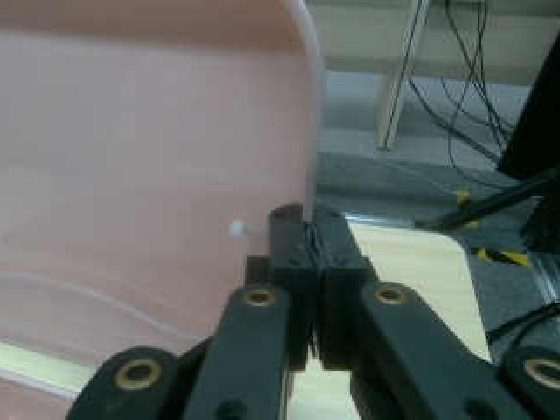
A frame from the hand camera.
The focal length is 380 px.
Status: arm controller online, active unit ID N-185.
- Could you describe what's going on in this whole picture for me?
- A dark two-fingered gripper reaches into view from the bottom, with its fingertips close together at the edge of a large, pale pink panel with a rounded corner. Beneath it is a light wood-look surface. In the background there are grey carpet, hanging black cables and some yellow-and-black striped tape.
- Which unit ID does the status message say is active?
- The active unit ID is N-185.
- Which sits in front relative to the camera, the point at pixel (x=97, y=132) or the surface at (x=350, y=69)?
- The point at pixel (x=97, y=132).
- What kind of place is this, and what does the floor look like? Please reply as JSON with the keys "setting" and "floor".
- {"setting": "indoor room, like an office or lab", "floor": "grey carpet"}
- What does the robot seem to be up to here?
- It seems to be gripping or handling the edge of a pale pink, translucent-looking object.
